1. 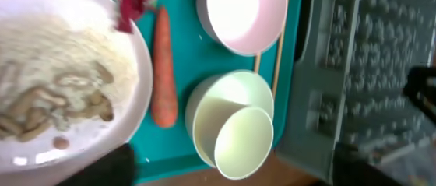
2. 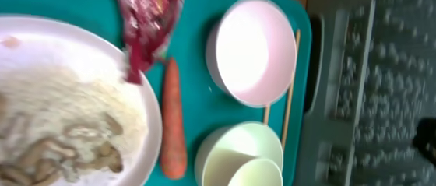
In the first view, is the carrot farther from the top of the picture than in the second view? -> no
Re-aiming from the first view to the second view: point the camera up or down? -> up
